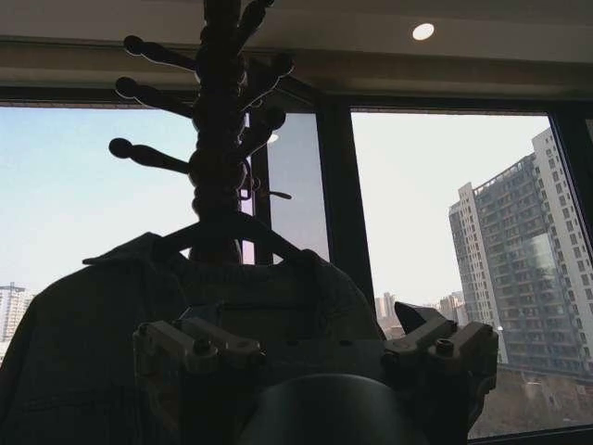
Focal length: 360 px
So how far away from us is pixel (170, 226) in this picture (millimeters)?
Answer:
1395
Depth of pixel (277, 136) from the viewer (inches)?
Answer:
59.6
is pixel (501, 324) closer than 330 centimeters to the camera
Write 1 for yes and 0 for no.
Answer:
1
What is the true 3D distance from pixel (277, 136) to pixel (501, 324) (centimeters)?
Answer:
118.3
